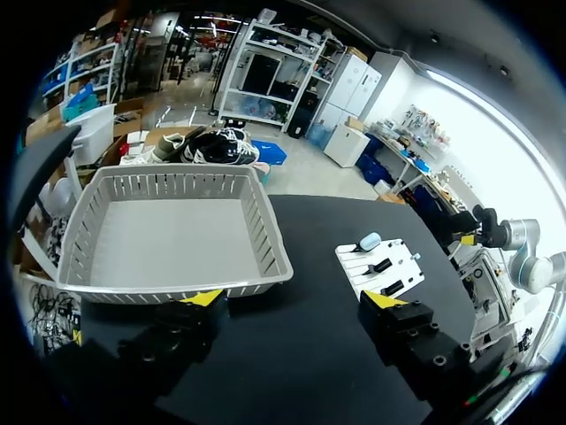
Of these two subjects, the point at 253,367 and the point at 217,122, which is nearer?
the point at 253,367

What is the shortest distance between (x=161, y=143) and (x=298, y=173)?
1784 mm

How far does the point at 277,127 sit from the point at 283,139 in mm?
587

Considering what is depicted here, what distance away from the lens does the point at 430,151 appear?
8.326ft

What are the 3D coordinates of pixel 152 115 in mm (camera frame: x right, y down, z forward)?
(-2213, -1657, 1871)

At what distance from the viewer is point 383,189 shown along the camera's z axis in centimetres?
267.2

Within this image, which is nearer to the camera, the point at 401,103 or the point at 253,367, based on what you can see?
the point at 253,367

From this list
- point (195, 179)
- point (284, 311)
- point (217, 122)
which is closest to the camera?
point (284, 311)

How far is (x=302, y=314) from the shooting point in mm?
277

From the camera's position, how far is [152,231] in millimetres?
261

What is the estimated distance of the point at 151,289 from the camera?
5.78 inches

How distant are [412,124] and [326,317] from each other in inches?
155.54

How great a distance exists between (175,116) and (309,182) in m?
2.33

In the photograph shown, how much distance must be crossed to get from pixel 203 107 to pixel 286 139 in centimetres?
172.3

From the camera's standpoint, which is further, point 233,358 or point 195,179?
point 195,179

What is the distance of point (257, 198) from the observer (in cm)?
32.3

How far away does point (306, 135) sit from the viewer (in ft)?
10.38

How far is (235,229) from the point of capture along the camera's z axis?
34.1cm

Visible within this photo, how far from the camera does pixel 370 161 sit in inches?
113.30

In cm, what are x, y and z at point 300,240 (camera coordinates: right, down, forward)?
(0.9, 3.6, 38.8)

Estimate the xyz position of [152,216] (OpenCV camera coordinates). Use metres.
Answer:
(-0.272, -0.012, 0.278)

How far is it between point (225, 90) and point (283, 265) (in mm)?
3040

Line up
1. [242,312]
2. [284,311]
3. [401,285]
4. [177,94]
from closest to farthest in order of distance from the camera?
[242,312]
[284,311]
[401,285]
[177,94]
